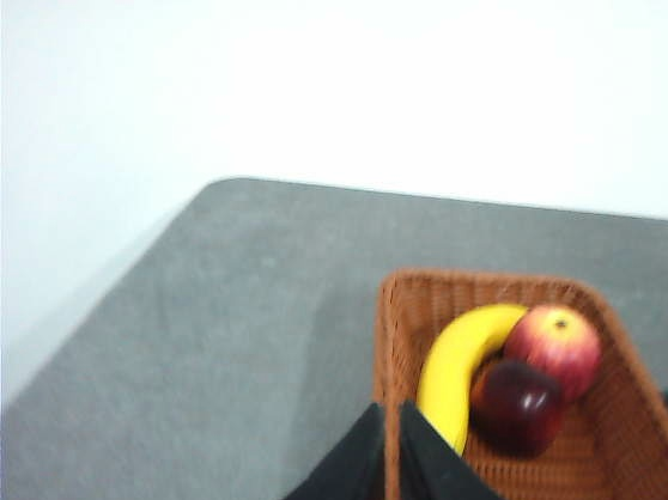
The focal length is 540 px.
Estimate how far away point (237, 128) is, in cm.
72.0
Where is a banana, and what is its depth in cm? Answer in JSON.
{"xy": [461, 365], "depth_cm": 40.0}
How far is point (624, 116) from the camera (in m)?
0.678
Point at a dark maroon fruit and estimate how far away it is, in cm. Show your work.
Location: (517, 408)
Edges: (475, 386), (554, 430)
Apparent span = √((554 - 475)² + (430 - 386)²) = 90 px
Physical span ≈ 5.9 cm
Depth = focal length × physical span / apparent span = 540 × 5.9 / 90 = 35.4 cm
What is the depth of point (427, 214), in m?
0.715
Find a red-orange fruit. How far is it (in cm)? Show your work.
Location: (553, 347)
Edges: (520, 320), (595, 374)
Apparent span = √((595 - 520)² + (374 - 320)²) = 92 px
Physical span ≈ 6.5 cm
Depth = focal length × physical span / apparent span = 540 × 6.5 / 92 = 38.2 cm
